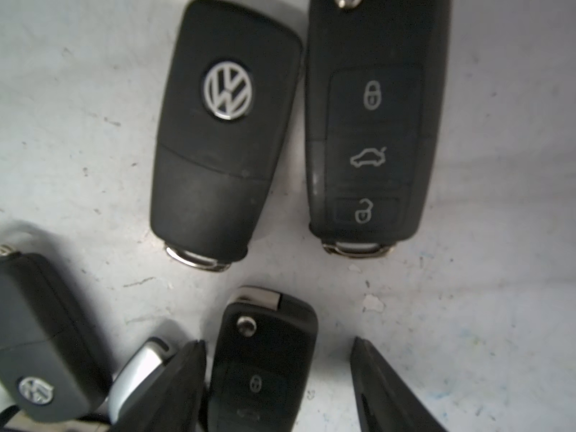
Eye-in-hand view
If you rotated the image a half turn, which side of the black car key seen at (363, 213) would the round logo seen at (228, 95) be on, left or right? right
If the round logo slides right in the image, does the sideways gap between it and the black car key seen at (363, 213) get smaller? yes
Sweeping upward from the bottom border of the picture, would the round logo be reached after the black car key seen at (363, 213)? yes
